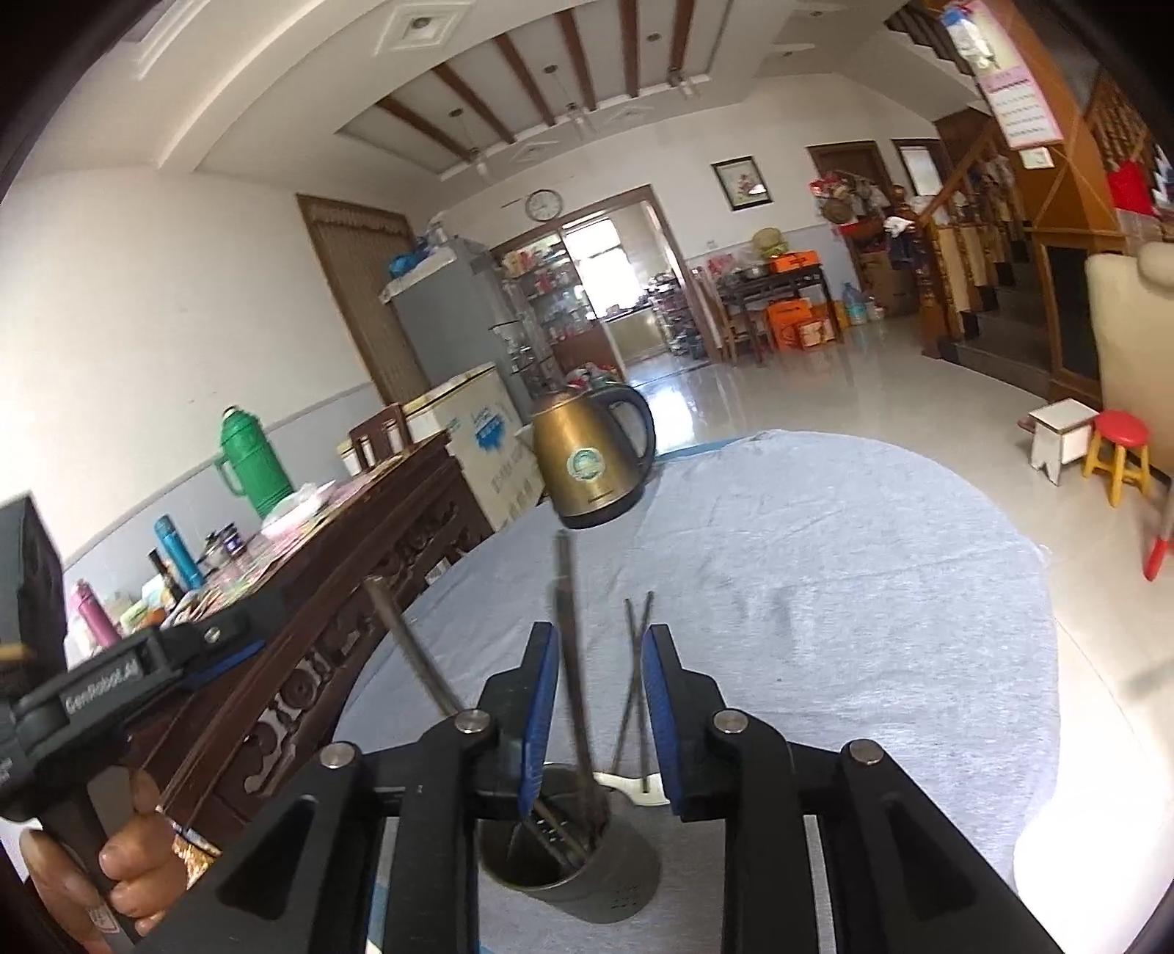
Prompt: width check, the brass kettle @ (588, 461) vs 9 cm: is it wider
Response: Yes.

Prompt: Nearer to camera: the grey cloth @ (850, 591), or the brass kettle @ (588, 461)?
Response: grey cloth

